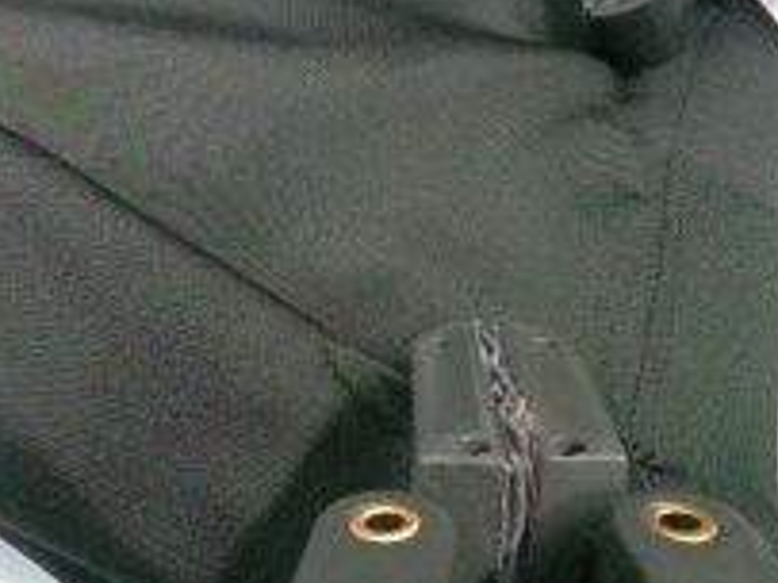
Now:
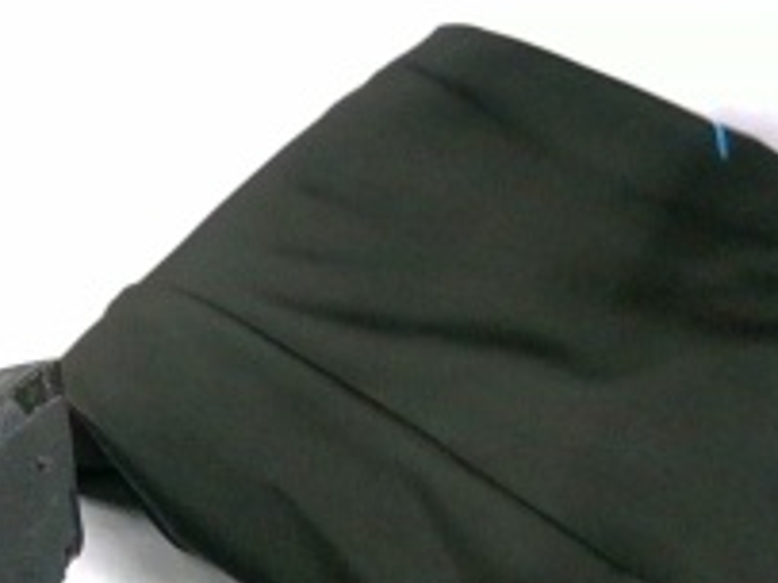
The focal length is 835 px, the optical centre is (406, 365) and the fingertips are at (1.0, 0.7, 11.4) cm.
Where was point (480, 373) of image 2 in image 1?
[148, 71]
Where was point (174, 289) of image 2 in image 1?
out of view
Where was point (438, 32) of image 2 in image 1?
out of view
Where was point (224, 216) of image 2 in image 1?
out of view
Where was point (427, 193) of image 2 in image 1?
out of view
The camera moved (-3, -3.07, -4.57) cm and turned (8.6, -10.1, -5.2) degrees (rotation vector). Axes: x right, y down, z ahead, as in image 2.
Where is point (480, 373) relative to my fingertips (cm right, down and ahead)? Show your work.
Match in image 1: (148, 71)
Lens distortion: small
With the camera's turn undone = (148, 71) rotated by (-8.6, 10.1, 5.2) degrees = (329, 199)
Shift in y = 199 - 373 = -174 px
Pixels from centre = 199 - 365 = -166 px
Depth = (focal length * move down - pixels from centre * move ahead) / shift = (835 * (-3.07) - (-166) * (-4.57)) / (-174) = (-2563.45 - 758.62) / (-174) = -3322.07 / (-174) = 19.1 cm
Right of the camera = (x - centre x) * depth / focal length = (480 - 406) * 19.1 / 835 = 1.7 cm
Down from the camera = (y - centre y) * depth / focal length = (373 - 365) * 19.1 / 835 = 0.2 cm
From the fingertips = (right, down, depth) - fingertips = (1.7, 0.2, 19.1) - (1.0, 0.7, 11.4) = (0.7, -0.5, 7.7) cm
Between the fingers? no
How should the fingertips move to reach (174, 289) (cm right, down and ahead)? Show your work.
Match in image 1: out of view, so can't triangulate
Depth by eye: about 18.2 cm
Right of the camera = (x - centre x) * depth / focal length = (174 - 406) * 18.2 / 835 = -5.1 cm
Down from the camera = (y - centre y) * depth / focal length = (289 - 365) * 18.2 / 835 = -1.7 cm
From the fingertips = (right, down, depth) - fingertips = (-5.1, -1.7, 18.2) - (1.0, 0.7, 11.4) = (-6.1, -2.4, 6.8) cm
Between the fingers? no
